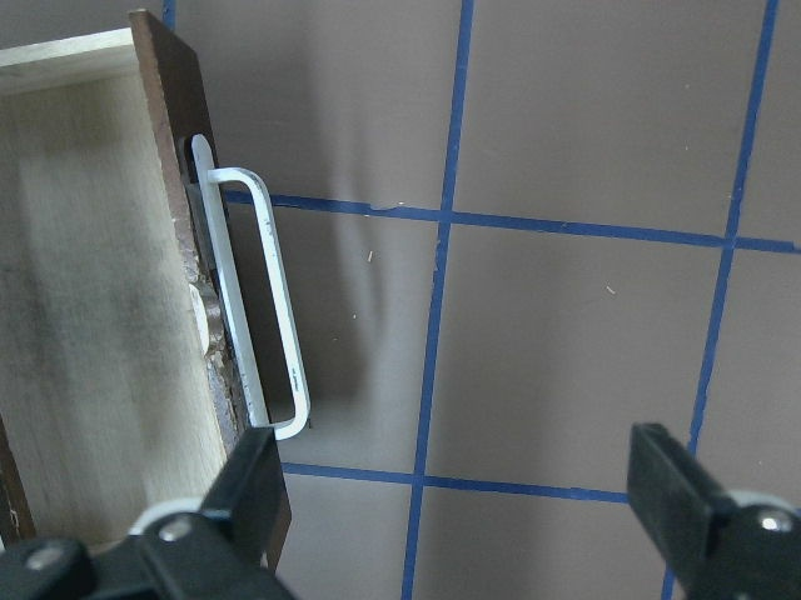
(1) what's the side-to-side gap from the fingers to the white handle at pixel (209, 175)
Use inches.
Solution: 5.1 to the left
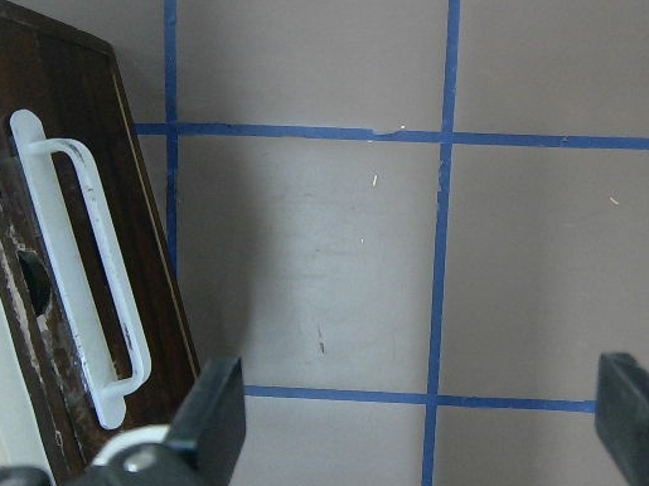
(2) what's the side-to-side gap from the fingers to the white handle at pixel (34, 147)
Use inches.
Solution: 8.6 to the left
